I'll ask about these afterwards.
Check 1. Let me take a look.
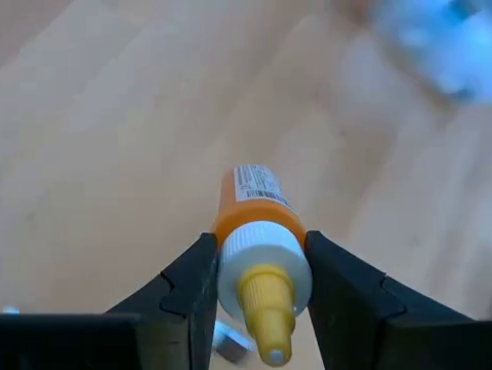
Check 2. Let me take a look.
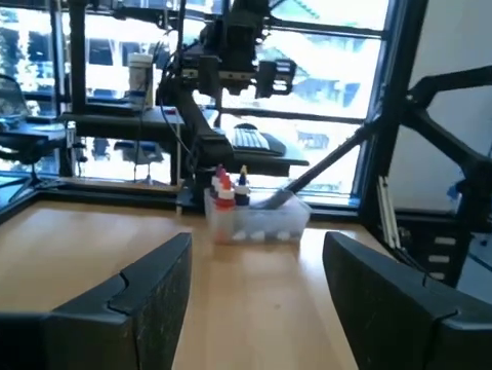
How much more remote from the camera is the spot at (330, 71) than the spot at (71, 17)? about 2.24m
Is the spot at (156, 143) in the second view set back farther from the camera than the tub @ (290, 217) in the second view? yep
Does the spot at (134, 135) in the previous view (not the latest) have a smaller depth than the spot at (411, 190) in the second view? yep
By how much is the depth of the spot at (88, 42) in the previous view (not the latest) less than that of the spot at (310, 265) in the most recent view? 0.32m
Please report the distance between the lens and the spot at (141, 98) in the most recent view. about 1.30m
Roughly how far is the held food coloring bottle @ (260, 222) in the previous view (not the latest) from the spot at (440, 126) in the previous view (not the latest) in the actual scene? about 0.35m
